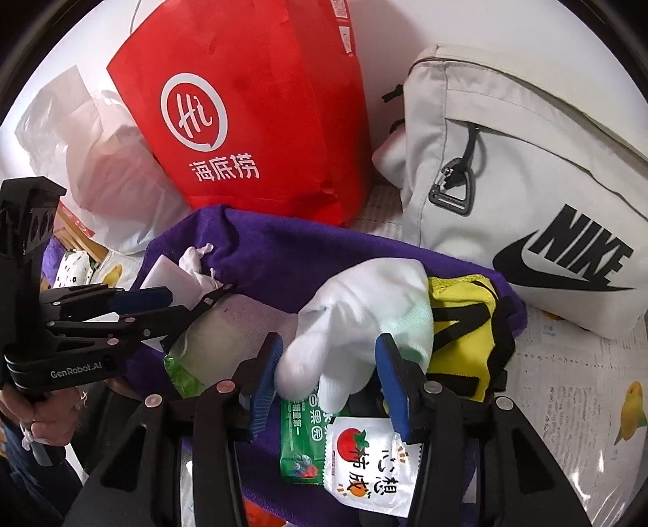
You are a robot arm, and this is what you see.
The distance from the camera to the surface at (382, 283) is 5.6 inches.
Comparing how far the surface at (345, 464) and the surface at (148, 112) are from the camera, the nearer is the surface at (345, 464).
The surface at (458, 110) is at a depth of 4.9 inches.
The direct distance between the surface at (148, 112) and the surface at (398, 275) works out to 11.2 inches.
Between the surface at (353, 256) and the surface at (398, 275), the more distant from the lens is the surface at (353, 256).
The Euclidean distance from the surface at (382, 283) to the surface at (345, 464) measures 4.5 inches.
